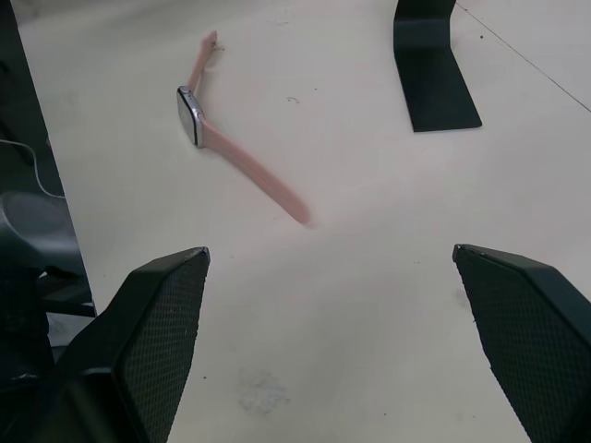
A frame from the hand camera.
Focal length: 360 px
The image puts the spot at pixel x=36, y=19 at a depth of 31.9 centimeters.
The image puts the spot at pixel x=380, y=108 at a depth of 26.6 centimeters.
The image puts the spot at pixel x=177, y=132 at a depth of 25.7 centimeters.
